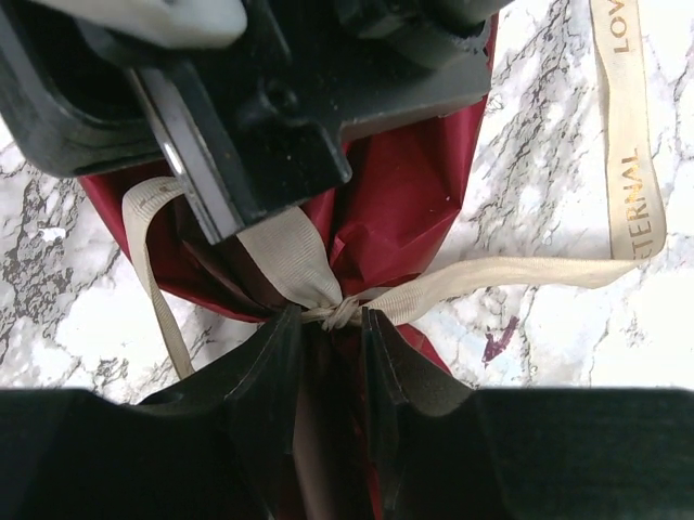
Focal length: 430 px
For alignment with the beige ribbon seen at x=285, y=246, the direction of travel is left.
